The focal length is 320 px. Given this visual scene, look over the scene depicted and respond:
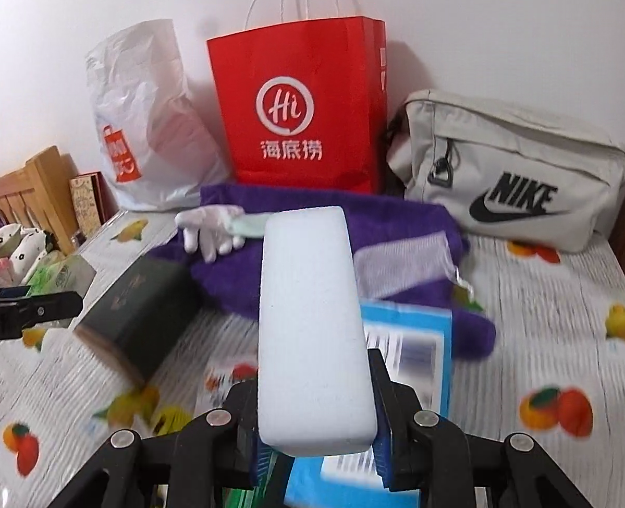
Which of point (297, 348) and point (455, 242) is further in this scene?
point (455, 242)

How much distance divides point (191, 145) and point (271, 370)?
18.63 inches

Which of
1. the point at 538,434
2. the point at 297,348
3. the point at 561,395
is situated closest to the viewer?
the point at 297,348

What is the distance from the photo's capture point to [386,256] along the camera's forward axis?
1.135ft

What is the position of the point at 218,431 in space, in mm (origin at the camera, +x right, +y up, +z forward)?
(-23, -42, 67)

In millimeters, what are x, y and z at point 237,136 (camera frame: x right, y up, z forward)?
(-115, 181, 463)

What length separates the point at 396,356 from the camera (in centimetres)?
20.4

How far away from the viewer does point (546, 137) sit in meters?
0.310

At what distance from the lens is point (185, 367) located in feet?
0.921

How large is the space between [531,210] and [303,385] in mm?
395

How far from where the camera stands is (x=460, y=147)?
35.7 centimetres

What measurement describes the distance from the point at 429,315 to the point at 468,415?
0.093 metres

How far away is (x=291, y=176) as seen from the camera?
470 mm

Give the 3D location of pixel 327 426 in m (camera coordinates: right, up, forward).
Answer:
(0.003, -0.041, 0.069)

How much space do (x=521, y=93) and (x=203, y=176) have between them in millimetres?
531

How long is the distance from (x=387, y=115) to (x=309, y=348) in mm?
471

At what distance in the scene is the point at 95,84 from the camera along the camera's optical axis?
1.221ft

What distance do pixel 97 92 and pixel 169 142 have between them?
0.164 metres

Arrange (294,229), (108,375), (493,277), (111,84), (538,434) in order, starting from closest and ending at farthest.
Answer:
(294,229) < (538,434) < (108,375) < (493,277) < (111,84)

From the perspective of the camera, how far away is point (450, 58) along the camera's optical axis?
39.3cm

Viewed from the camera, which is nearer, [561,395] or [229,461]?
[229,461]

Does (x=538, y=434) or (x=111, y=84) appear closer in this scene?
(x=538, y=434)

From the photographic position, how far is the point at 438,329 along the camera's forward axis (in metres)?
0.218
